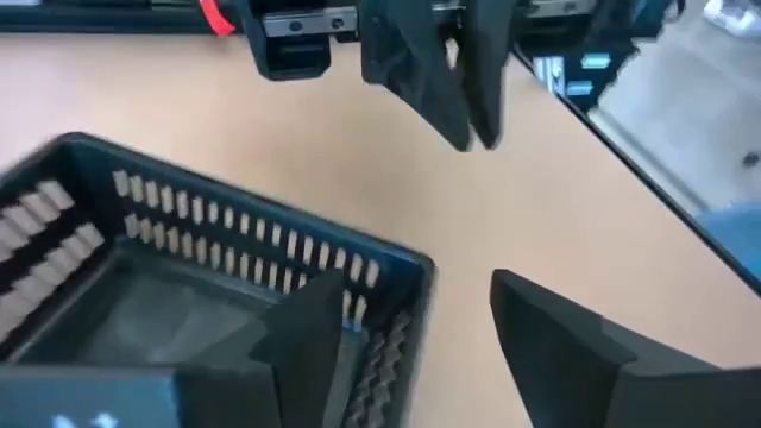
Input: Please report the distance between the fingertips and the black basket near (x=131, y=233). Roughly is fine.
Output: 18 centimetres
